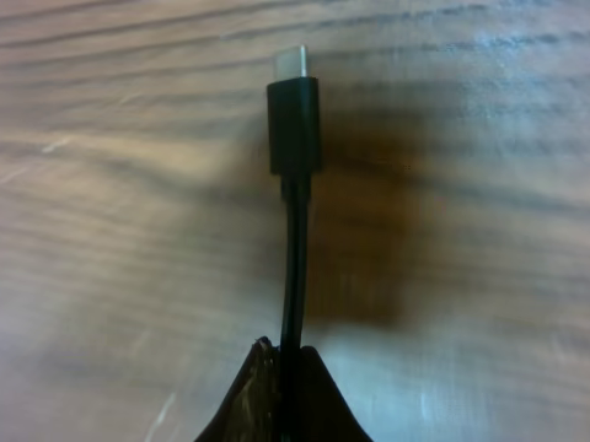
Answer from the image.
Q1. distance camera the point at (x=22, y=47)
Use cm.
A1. 11.1 cm

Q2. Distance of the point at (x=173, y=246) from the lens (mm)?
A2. 113 mm

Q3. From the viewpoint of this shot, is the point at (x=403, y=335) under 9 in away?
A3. yes

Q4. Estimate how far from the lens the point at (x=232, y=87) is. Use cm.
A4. 10.0 cm

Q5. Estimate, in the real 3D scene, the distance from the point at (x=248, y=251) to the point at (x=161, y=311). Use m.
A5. 0.035 m

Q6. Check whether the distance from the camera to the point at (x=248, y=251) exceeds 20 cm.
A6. no

